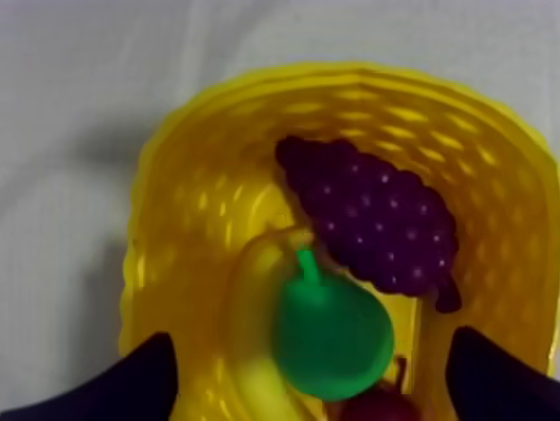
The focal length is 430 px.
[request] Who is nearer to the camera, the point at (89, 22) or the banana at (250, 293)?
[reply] the banana at (250, 293)
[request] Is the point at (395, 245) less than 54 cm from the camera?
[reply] yes
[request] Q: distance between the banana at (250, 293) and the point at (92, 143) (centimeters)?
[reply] 17.4 cm
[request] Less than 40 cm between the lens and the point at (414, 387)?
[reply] yes
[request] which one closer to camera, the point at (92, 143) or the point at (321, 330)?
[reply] the point at (321, 330)
